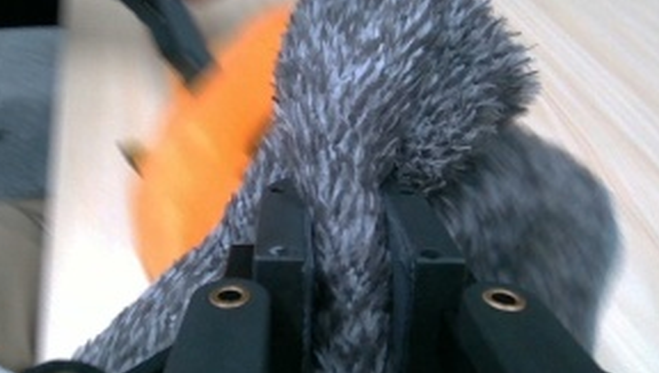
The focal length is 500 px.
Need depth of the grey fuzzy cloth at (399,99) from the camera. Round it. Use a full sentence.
Seen from the camera, the grey fuzzy cloth at (399,99) lies at a depth of 0.09 m.
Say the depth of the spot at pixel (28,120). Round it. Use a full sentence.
The spot at pixel (28,120) has a depth from the camera of 1.24 m.
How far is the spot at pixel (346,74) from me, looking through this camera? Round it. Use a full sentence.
The estimated depth of the spot at pixel (346,74) from the camera is 0.09 m.
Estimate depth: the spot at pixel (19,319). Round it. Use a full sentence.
Looking through the camera, the spot at pixel (19,319) is about 0.28 m away.
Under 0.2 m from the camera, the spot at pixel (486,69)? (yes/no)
yes
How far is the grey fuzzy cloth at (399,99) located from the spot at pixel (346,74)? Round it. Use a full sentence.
The estimated distance from the spot at pixel (346,74) to the grey fuzzy cloth at (399,99) is 0.01 m.
